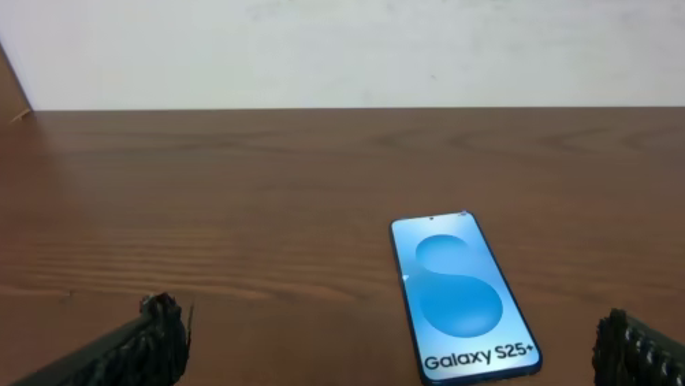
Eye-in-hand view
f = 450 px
Gripper needs to face the phone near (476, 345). What's the shift across and up/down?
5.4 cm right, then 14.1 cm down
Distance the end effector must still advance to come level with the phone?
13.2 cm
